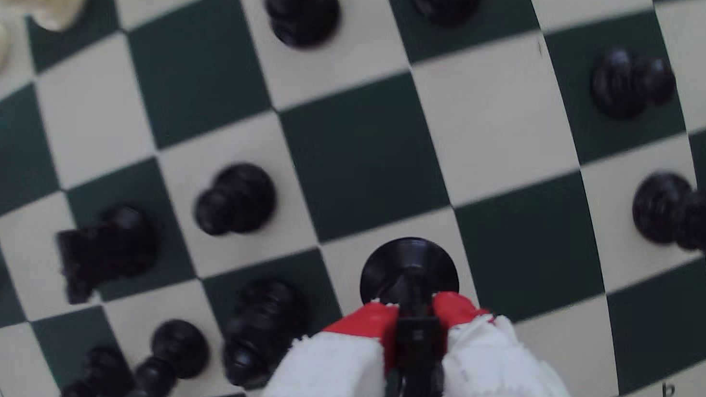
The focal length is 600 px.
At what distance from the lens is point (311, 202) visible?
0.510 ft

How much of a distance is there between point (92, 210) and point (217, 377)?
62 millimetres

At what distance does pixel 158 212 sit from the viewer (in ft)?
0.52

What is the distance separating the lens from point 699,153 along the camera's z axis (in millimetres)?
144

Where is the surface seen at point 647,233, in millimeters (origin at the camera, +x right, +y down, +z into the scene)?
(80, 10, 145)

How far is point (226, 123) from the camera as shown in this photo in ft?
0.50

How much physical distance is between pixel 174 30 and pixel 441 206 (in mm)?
86

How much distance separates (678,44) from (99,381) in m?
0.20

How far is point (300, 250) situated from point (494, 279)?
0.171ft

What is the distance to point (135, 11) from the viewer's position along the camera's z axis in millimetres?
150

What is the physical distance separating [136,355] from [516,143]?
128 mm

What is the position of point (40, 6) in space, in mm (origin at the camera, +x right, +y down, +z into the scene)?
(-87, -53, 134)

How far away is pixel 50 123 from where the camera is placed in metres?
0.16

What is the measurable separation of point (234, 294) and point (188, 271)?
0.049 feet

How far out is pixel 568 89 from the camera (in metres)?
0.14

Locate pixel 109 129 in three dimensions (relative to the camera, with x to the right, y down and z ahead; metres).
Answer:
(-0.070, -0.020, 0.157)

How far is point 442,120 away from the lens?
149 mm

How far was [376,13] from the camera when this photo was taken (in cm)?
14.6
